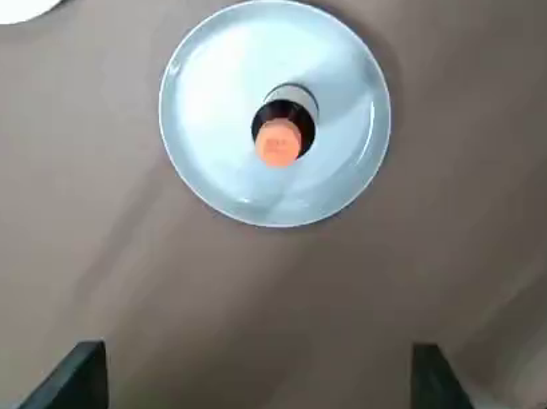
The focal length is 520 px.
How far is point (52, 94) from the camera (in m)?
0.441
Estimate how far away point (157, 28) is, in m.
0.411
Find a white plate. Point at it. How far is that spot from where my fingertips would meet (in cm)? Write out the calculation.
Where the fingertips would meet: pixel (262, 352), depth ≈ 15.6 cm
White plate: pixel (256, 46), depth ≈ 40.3 cm
Ahead = object depth - fingertip depth = 40.3 - 15.6 = 24.7 cm
Right of the fingertips ≈ -1.8 cm
Down from the fingertips ≈ -15.8 cm
Straight-line distance = sqrt(ahead^2 + right^2 + down^2) = sqrt(24.7^2 + (-1.8)^2 + (-15.8)^2) = 29.4 cm
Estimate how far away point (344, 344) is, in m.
0.511
